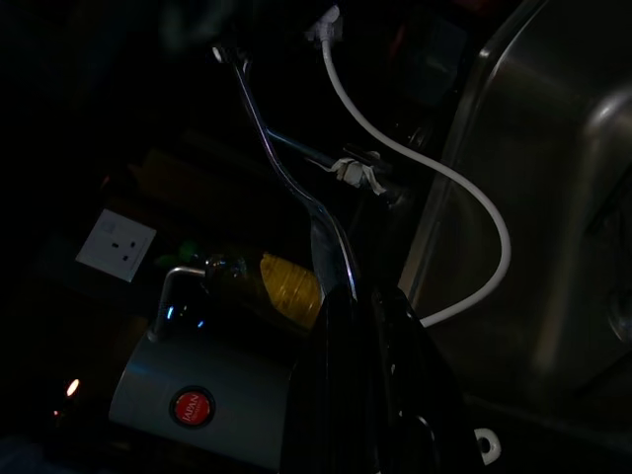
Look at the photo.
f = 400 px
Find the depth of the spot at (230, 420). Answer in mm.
420 millimeters
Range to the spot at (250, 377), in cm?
44.1 centimeters
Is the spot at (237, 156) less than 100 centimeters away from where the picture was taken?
Yes
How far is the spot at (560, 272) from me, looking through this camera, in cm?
49.8 centimeters
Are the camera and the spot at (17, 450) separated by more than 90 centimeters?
No
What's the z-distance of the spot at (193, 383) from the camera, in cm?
42.0 centimeters
